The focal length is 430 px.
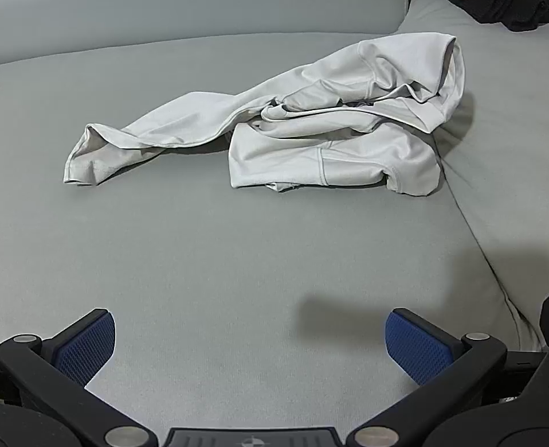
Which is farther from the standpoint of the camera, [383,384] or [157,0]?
[157,0]

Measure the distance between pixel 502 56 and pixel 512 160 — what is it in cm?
17.6

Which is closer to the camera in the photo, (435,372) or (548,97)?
(435,372)

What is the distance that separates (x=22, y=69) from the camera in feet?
1.886

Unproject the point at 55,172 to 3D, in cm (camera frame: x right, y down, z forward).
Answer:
(-23.3, -5.3, 40.9)

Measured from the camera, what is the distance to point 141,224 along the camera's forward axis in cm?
35.3

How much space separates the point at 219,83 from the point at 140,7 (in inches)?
9.45

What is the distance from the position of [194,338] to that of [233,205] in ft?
0.418

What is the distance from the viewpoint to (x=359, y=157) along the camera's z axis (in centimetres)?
37.2

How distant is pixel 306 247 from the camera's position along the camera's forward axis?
0.332 m

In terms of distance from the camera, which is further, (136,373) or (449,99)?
(449,99)

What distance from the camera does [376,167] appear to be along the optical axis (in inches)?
14.44

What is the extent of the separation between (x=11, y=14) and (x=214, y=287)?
0.646 meters

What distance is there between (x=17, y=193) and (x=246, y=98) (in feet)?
0.863

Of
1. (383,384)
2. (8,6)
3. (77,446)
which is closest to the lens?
(77,446)

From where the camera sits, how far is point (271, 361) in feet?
0.895

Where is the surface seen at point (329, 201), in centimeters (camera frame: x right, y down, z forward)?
(4.8, -1.9, 36.9)

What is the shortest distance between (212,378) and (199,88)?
35.8 centimetres

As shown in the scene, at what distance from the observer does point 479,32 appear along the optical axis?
0.499 meters

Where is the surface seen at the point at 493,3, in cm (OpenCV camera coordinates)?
(31.4, -30.7, 48.8)

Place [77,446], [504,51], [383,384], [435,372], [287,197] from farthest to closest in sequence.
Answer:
[504,51] > [287,197] > [383,384] > [435,372] > [77,446]

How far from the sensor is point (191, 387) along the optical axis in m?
0.262

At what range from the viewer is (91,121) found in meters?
0.465
